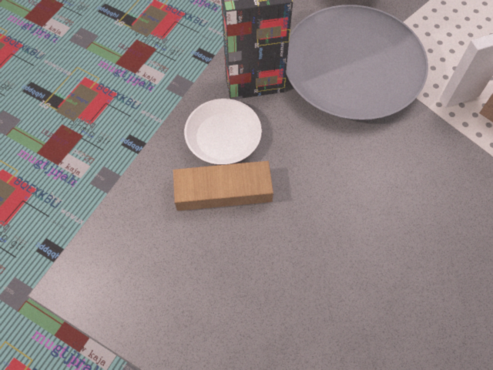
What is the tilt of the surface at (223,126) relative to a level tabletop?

0 degrees.

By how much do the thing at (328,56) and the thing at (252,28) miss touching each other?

5 mm.

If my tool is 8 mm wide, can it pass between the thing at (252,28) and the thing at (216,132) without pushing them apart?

Yes.

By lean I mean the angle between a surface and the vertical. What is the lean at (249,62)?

0 degrees.

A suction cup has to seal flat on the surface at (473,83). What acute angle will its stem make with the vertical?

90 degrees.

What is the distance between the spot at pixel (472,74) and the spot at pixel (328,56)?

231 mm.

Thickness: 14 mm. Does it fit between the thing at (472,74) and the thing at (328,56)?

Yes.

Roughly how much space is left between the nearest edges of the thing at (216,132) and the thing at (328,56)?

76 mm.

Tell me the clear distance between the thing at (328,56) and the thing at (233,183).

122 mm.

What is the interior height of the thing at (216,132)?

16 mm.

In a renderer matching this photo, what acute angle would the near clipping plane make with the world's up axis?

64 degrees.

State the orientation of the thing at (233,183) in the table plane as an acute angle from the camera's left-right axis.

6 degrees.

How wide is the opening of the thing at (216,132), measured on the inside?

113 mm.

